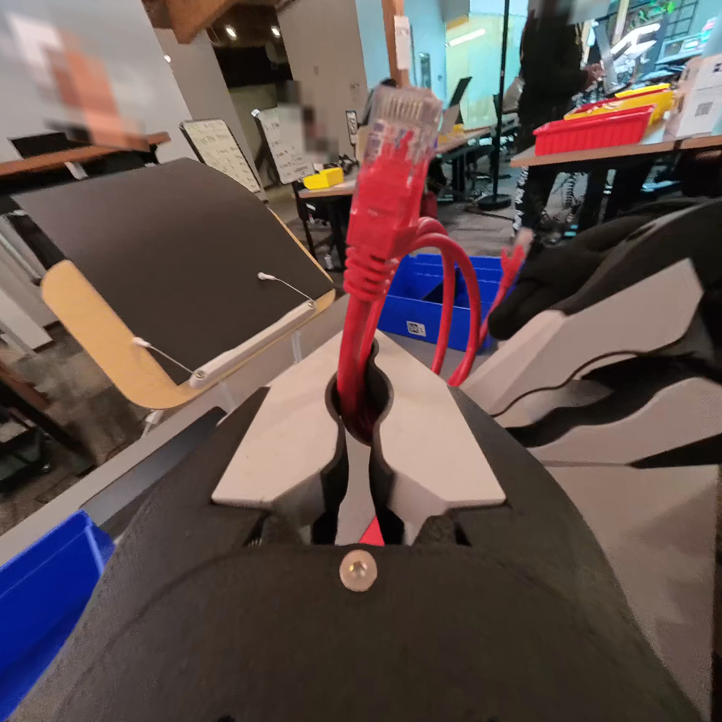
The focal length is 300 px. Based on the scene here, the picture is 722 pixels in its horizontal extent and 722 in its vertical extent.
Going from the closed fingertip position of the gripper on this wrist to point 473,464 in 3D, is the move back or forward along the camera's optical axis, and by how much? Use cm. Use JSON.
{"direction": "back", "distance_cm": 8.1}

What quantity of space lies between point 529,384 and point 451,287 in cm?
6.8

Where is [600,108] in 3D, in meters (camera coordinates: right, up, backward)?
(1.294, 1.365, -1.637)

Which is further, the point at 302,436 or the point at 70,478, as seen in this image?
the point at 70,478

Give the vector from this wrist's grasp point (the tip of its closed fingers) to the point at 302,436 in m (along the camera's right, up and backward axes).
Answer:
(-0.015, -0.035, 0.073)

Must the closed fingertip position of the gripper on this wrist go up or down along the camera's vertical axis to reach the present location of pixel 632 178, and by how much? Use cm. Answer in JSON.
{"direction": "up", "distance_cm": 115.5}

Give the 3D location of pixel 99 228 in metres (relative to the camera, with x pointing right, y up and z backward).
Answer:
(-0.374, 0.190, -0.434)

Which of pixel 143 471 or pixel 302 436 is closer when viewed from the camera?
pixel 302 436

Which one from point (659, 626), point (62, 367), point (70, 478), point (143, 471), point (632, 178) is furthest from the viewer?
point (62, 367)

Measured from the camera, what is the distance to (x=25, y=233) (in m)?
1.73

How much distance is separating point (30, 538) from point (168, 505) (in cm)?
65.6

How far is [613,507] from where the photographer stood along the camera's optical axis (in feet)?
1.08

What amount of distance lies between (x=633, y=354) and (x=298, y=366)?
0.388 ft

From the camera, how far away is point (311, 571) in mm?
49

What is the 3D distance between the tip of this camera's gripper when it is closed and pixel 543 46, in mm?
2655

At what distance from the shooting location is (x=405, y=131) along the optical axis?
63mm

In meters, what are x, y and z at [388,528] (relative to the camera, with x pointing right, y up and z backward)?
(0.031, -0.189, -0.343)

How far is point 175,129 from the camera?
3675 mm

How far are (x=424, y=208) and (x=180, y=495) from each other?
3866 mm

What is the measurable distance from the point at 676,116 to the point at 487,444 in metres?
1.99

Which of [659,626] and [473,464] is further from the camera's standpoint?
[659,626]

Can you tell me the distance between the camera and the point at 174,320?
0.41m

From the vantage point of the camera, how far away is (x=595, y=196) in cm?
143.4

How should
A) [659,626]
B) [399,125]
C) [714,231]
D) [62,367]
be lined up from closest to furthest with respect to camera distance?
1. [399,125]
2. [714,231]
3. [659,626]
4. [62,367]

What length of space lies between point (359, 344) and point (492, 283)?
25.87 inches

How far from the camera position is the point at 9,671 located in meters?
0.33

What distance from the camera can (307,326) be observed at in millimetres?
792
